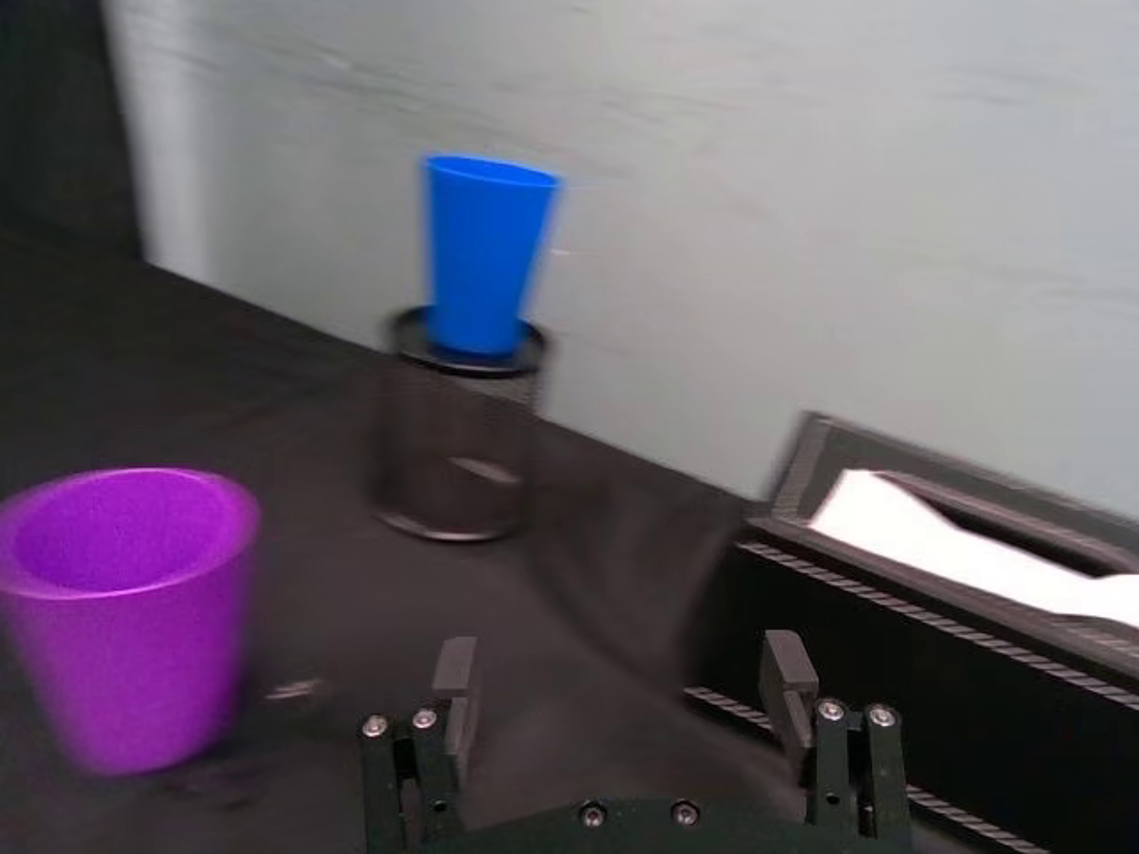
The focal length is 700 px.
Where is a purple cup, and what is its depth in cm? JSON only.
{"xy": [125, 561], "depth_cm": 23.5}
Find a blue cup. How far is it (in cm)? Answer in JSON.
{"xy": [488, 205], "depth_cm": 29.5}
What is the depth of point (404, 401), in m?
0.330
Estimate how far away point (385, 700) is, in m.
0.262
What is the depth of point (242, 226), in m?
0.966
